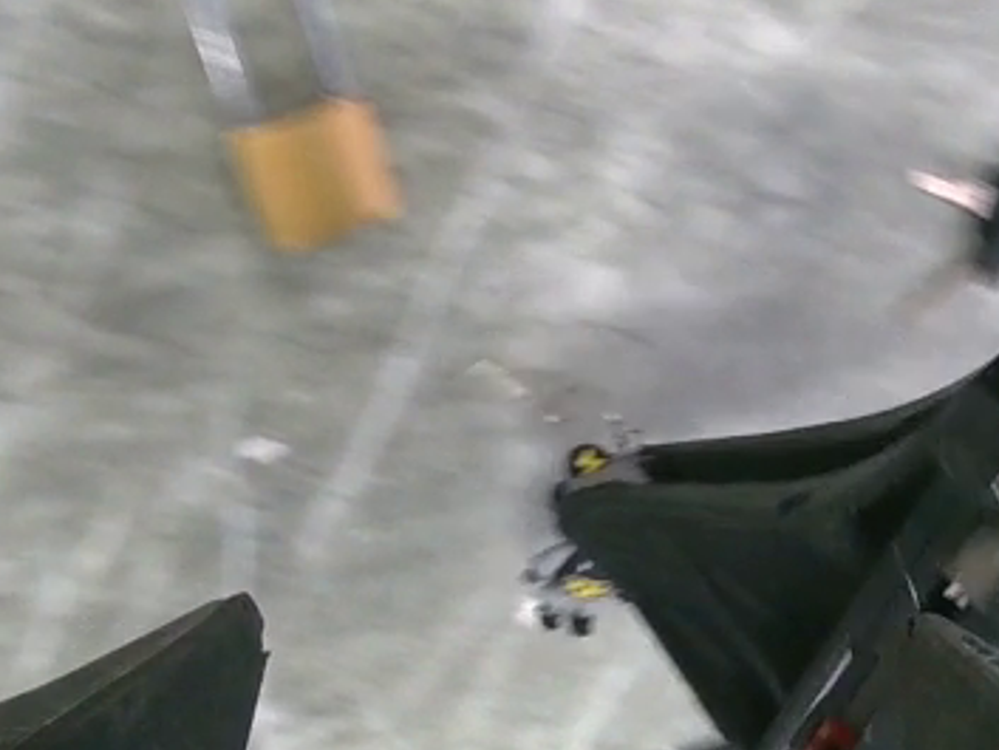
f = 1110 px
The padlock would linger in the frame longest under a pan in which direction, right or left? left
Which way should I slide the picture under the crop box to centre the padlock, left or right? right
